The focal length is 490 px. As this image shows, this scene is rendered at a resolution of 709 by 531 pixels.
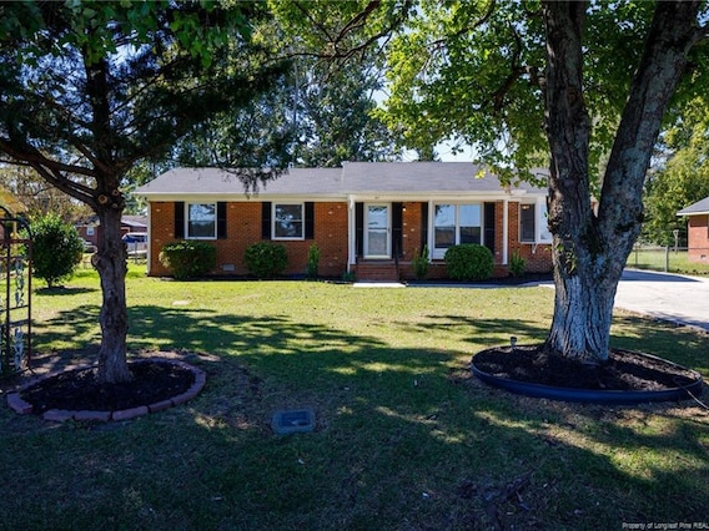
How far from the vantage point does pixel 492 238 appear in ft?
56.8

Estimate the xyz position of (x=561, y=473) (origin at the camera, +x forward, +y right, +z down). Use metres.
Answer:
(3.31, 1.39, 1.40)

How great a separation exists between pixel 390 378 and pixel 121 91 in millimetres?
3953

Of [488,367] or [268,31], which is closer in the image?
[488,367]

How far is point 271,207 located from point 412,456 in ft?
49.4

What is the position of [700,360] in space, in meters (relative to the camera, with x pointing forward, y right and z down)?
(6.21, 4.37, 1.20)

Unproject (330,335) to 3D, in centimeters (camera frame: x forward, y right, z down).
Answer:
(778, -38, 111)

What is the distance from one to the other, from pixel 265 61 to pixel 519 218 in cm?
1451

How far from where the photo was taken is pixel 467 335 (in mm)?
7842

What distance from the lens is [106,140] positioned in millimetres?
4429

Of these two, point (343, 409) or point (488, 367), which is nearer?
point (343, 409)

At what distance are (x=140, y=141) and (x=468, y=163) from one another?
55.3 feet

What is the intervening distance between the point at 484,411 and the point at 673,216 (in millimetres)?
31582

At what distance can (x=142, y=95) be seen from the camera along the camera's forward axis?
4757mm

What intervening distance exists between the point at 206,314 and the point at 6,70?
22.0ft

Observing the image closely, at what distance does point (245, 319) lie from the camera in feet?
30.6

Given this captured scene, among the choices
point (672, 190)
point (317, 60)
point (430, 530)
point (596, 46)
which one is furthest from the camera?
point (672, 190)

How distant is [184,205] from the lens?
17.8 m

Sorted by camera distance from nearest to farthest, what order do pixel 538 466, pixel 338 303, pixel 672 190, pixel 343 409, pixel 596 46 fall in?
pixel 538 466
pixel 343 409
pixel 596 46
pixel 338 303
pixel 672 190

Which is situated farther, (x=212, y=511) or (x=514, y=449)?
(x=514, y=449)

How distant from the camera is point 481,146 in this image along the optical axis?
9137 mm

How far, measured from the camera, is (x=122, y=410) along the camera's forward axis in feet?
14.2

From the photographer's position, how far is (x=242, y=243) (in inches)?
703
